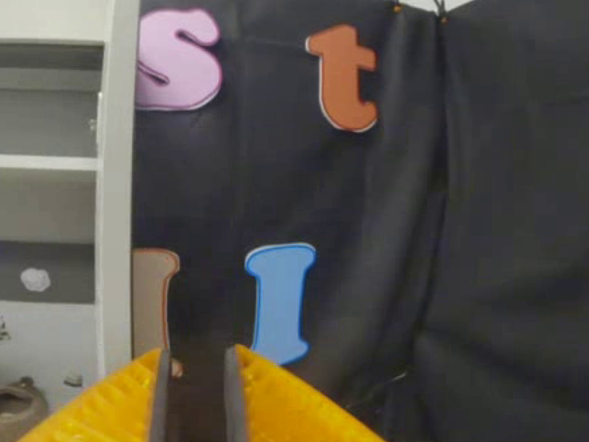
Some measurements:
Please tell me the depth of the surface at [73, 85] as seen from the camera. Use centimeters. 61.1
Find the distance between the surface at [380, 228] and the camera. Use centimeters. 95.5
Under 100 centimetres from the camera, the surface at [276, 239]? yep
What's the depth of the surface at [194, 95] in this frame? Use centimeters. 77.5
